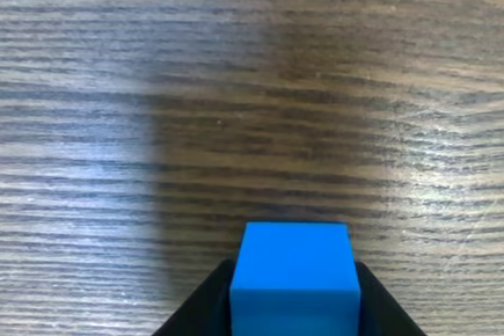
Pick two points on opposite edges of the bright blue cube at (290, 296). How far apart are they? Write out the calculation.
True span ≈ 2.5 cm
Edge pixels: (231, 296), (359, 296)
Span in the image = 359 - 231 = 128 px
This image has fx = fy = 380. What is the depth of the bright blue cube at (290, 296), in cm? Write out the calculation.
Distance = focal length · true span / span in the image = 380 · 2.5 / 128 = 7.4 cm
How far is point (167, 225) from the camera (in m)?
0.098
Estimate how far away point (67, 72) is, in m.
0.086
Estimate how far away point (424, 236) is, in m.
0.099
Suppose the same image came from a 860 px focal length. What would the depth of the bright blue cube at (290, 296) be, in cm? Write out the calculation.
Distance = focal length · true span / span in the image = 860 · 2.5 / 128 = 16.8 cm
